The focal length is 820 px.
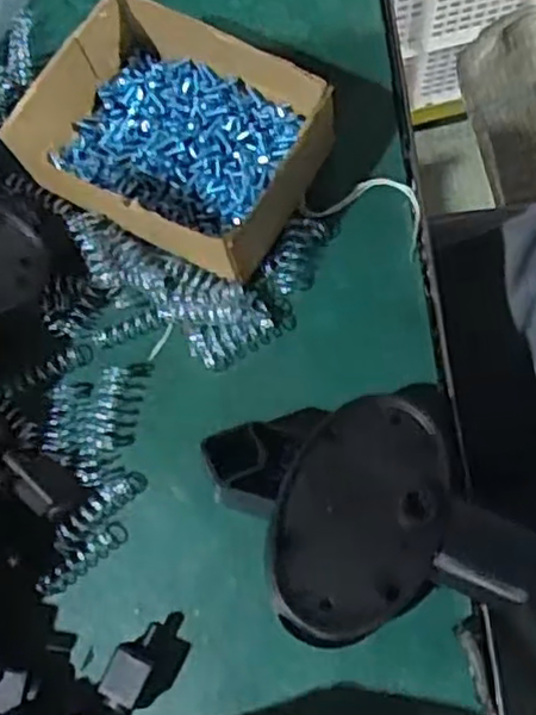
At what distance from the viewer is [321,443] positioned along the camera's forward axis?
34.6 cm

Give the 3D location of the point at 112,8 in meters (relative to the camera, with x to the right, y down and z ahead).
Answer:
(-0.073, -0.165, 0.384)

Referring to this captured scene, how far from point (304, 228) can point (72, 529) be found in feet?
0.571

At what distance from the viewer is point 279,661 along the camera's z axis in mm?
355

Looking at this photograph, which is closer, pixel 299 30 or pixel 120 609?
pixel 120 609

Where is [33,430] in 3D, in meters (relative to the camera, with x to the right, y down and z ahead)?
(-0.106, 0.033, 0.379)

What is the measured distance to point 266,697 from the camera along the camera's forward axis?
1.153 ft

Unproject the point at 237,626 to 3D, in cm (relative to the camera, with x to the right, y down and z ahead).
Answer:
(-1.3, 11.5, 36.1)

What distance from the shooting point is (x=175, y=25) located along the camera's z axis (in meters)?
0.387

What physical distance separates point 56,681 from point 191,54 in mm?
295

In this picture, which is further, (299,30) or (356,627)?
(299,30)

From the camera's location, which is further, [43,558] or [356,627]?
[43,558]

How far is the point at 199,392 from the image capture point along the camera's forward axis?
15.25 inches

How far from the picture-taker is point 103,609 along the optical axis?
14.45 inches

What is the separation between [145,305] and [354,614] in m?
0.171

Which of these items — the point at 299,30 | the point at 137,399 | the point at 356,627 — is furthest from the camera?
the point at 299,30

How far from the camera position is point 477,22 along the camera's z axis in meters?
0.925

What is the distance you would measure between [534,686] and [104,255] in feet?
0.946

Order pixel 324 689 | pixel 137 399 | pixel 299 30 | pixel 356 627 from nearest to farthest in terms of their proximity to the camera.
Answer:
pixel 356 627 → pixel 324 689 → pixel 137 399 → pixel 299 30

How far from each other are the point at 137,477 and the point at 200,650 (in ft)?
0.261

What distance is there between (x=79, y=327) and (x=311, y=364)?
0.112 m

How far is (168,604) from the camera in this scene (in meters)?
0.366

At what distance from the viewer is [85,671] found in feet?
1.182
